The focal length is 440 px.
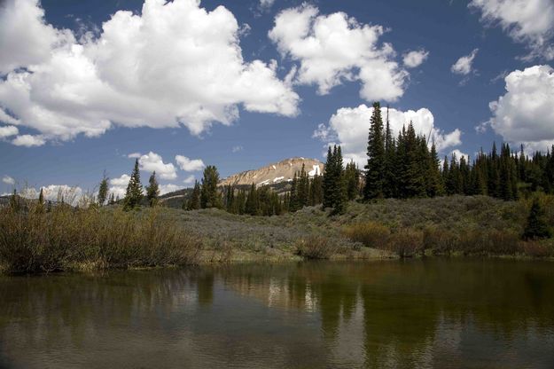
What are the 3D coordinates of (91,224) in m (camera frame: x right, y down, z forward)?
(-7.72, 1.68, 18.33)

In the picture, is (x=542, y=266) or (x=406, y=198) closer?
(x=542, y=266)

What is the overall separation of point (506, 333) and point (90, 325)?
884cm

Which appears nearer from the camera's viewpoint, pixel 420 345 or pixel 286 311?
pixel 420 345

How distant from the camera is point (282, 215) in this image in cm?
6719

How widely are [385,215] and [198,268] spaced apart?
35.1 metres

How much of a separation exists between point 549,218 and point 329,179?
98.0 feet

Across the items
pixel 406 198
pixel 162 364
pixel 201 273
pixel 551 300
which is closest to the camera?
pixel 162 364

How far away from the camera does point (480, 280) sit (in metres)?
19.8

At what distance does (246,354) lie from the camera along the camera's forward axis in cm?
752

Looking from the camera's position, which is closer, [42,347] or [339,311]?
[42,347]

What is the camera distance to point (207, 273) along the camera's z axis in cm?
1995

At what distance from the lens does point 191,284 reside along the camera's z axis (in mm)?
16109

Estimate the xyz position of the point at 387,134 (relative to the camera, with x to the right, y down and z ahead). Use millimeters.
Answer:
(19765, -8934, 78438)

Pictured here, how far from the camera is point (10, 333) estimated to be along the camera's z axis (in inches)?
328

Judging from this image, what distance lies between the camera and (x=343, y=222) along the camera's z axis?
178 feet

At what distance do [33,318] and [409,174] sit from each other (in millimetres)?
58930

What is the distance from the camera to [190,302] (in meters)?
12.3

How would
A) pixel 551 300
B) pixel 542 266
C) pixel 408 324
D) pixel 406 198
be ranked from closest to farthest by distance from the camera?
pixel 408 324
pixel 551 300
pixel 542 266
pixel 406 198

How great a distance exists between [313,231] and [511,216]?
2306cm

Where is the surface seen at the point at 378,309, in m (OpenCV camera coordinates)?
(2.78, 3.43, 12.10)

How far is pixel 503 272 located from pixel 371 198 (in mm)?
39687

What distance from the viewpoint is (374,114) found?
69.4m
